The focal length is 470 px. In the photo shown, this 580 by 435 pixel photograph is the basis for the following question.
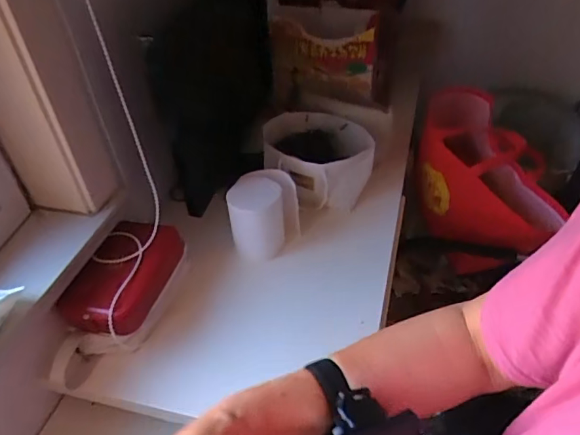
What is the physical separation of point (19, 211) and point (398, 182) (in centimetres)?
70.0

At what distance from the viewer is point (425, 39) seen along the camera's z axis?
134.1cm

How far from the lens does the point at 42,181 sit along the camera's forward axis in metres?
0.740

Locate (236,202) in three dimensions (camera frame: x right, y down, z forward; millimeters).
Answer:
(-86, -25, 774)

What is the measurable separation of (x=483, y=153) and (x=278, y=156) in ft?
1.534

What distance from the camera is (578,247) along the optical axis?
0.277 m

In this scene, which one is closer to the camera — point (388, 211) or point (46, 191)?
point (46, 191)

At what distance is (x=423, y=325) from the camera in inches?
15.19

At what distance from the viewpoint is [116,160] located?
2.718ft

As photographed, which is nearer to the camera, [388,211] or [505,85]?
[388,211]

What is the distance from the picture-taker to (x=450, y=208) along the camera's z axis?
3.334ft

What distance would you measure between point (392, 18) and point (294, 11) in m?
0.285

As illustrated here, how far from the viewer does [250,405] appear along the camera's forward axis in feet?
1.049

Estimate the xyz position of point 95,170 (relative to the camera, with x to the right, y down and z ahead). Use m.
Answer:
(-0.339, -0.083, 0.841)

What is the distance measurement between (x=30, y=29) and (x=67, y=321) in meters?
0.432

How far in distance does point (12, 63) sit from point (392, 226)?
707mm

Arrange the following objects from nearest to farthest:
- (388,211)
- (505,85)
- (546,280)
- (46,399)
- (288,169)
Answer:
(546,280) < (46,399) < (288,169) < (388,211) < (505,85)

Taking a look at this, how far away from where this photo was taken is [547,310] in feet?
0.989

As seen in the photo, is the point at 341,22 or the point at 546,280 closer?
the point at 546,280

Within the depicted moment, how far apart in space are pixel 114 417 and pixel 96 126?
1.526 feet

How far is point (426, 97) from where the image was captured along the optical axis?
1.233m

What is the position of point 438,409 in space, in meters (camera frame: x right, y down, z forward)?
(0.119, 0.154, 0.378)

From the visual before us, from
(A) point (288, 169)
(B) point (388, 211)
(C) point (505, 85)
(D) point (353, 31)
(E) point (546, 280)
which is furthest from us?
(C) point (505, 85)
